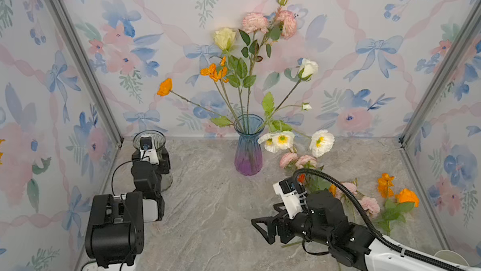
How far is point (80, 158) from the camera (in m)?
1.003
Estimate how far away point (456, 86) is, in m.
0.987
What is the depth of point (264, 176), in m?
1.116
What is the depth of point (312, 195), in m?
0.640
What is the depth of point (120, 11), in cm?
87.9
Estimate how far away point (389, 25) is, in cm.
91.4
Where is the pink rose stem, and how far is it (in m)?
(257, 34), 0.914 m
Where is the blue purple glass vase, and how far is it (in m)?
(249, 158), 1.088 m
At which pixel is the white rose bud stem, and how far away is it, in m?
(307, 68), 0.831 m
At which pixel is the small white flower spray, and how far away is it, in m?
(281, 135), 0.686 m
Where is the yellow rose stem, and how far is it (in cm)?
(225, 39), 89.2 cm
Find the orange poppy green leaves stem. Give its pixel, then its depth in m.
(402, 201), 1.005 m
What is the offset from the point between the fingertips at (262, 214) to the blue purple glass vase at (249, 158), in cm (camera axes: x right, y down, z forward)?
-3.1, -16.0, 30.2
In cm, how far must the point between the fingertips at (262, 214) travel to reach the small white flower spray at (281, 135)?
22.1
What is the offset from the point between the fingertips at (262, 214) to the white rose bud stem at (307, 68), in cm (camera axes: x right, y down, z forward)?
12.7, -39.6, 4.5
